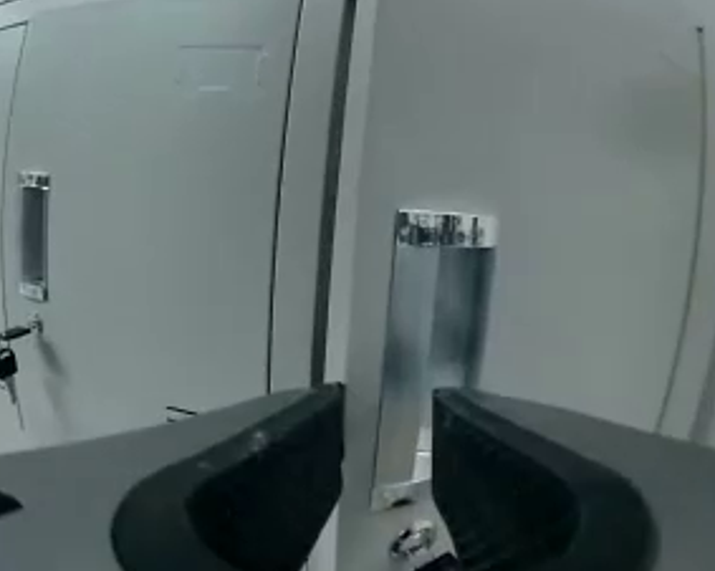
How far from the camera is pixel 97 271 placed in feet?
0.941

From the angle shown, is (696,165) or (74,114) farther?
(74,114)

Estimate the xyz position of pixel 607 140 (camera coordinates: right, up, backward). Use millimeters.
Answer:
(154, 83, -194)

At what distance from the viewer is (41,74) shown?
26.2 cm

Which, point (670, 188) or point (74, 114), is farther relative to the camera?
point (74, 114)

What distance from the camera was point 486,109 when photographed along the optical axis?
190 mm

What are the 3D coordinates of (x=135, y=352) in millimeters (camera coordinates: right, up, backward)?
(-180, -60, -296)

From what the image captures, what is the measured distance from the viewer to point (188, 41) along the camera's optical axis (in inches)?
9.27

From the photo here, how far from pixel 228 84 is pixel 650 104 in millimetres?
297

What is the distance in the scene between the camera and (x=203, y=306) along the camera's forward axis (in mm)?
276

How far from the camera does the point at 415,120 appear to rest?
0.198 m

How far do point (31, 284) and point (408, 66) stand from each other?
1.233 feet

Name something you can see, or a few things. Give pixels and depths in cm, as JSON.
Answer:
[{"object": "door", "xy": [559, 51], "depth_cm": 18.0}]

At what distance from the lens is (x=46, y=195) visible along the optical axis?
28.2cm

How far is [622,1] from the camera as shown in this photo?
7.07 inches

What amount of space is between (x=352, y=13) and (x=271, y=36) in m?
0.060

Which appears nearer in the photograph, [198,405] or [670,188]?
[670,188]

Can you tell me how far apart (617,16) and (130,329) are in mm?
432
